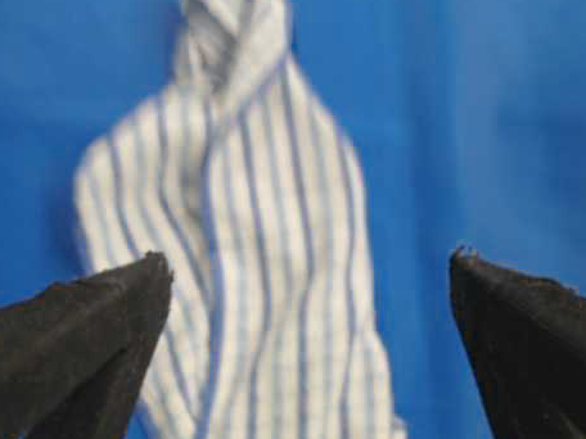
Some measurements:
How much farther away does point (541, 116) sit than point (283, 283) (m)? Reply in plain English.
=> Point (541, 116) is 0.072 meters farther back.
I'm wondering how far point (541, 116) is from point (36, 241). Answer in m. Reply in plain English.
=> My estimate is 0.325 meters.
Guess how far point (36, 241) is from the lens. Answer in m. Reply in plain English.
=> Estimated at 0.474 meters.
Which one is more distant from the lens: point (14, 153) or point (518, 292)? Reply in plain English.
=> The more distant is point (14, 153).
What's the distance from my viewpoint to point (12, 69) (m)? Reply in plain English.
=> Around 0.525 meters.
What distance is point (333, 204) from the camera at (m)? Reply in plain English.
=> It's about 0.481 meters away.
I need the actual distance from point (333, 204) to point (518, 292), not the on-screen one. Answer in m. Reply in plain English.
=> Roughly 0.351 meters in a straight line.
